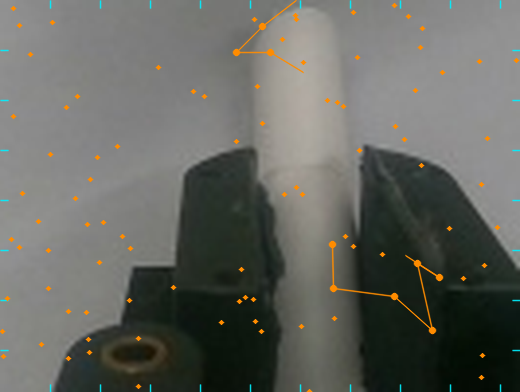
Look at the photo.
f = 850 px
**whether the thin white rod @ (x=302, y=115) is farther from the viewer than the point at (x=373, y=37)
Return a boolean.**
False

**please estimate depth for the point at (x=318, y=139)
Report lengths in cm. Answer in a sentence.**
The picture puts the point at (x=318, y=139) at a depth of 10.3 centimetres.

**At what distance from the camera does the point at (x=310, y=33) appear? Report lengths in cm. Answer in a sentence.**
In this image, the depth of the point at (x=310, y=33) is roughly 12.0 centimetres.

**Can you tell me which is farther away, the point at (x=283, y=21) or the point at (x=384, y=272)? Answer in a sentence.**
Ranking the point at (x=283, y=21) and the point at (x=384, y=272) by depth, the farther comes out as the point at (x=283, y=21).

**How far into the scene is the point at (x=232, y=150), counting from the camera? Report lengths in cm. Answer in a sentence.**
The point at (x=232, y=150) lies at roughly 10.9 centimetres from the camera.

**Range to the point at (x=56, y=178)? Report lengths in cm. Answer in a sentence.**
As far as I can tell, the point at (x=56, y=178) is 11.8 centimetres from the camera.

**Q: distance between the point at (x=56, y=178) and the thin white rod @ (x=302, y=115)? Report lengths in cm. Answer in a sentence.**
The direct distance between the point at (x=56, y=178) and the thin white rod @ (x=302, y=115) works out to 3.7 centimetres.

